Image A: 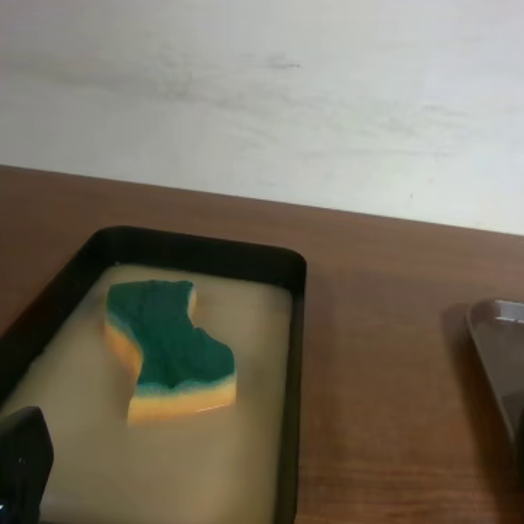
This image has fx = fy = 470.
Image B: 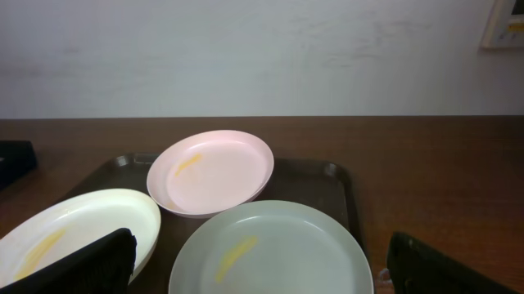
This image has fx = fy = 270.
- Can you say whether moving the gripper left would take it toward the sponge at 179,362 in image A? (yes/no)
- Yes
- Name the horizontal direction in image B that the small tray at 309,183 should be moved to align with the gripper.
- Left
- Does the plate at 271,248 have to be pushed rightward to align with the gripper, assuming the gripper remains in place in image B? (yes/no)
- No
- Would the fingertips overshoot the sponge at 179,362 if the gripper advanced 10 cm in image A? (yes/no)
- No
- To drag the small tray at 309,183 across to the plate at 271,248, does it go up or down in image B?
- Down
